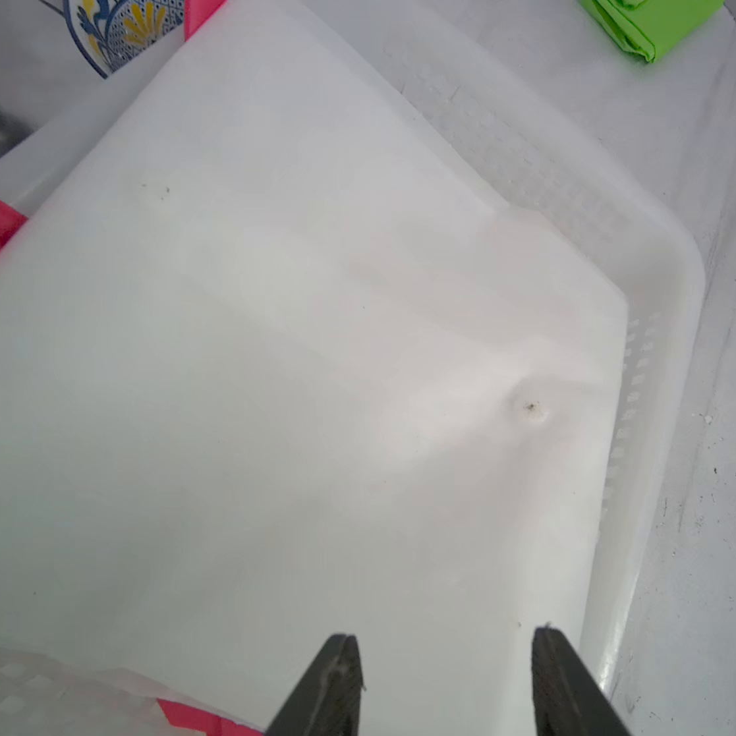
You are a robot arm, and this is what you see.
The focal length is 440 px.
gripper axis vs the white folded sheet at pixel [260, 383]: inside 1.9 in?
nope
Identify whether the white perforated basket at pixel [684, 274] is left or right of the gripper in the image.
right
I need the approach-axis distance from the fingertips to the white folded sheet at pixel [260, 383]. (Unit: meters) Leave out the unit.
0.097
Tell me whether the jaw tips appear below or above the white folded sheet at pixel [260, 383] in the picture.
below
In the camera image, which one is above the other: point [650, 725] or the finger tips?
the finger tips
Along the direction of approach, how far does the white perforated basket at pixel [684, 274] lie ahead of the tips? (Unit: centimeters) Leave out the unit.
18.2
